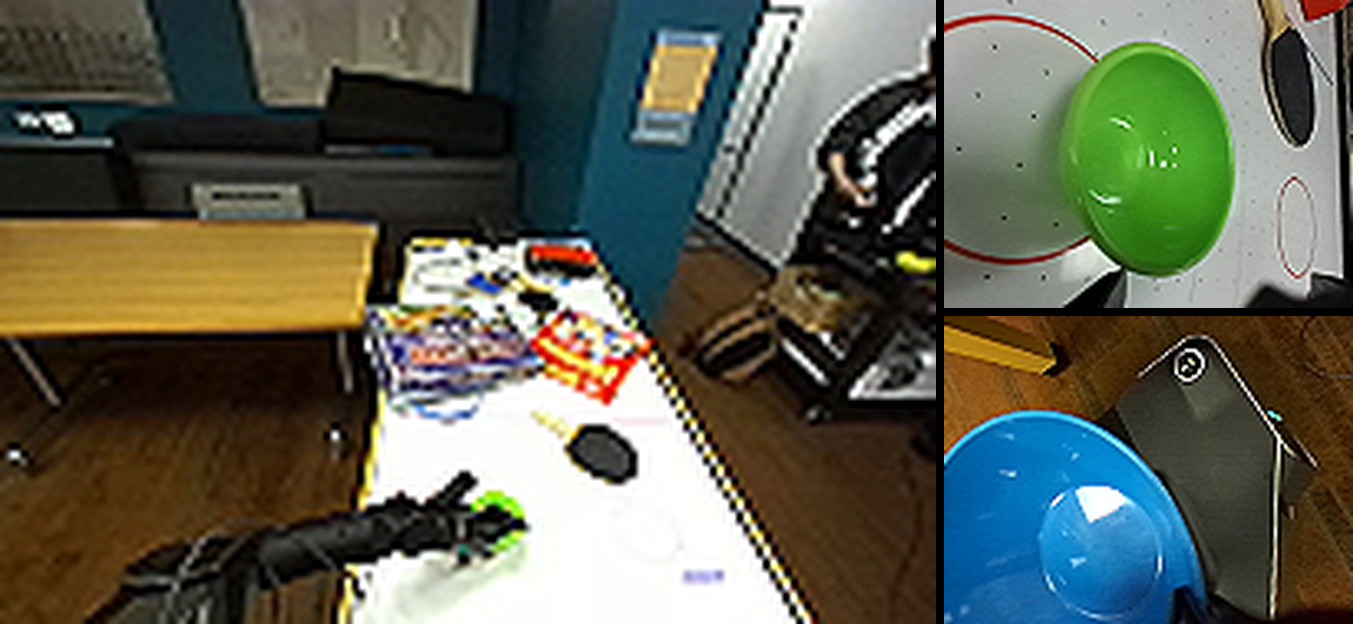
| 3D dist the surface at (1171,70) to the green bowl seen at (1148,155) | 5.1 cm |
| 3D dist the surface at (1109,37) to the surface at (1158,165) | 8.7 cm |
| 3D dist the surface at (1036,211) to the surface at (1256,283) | 22.9 cm |
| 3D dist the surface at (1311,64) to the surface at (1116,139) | 42.6 cm |
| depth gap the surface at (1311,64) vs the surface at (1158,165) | 28.2 cm |
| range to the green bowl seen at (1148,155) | 17.7 cm |
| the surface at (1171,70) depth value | 15.6 cm |
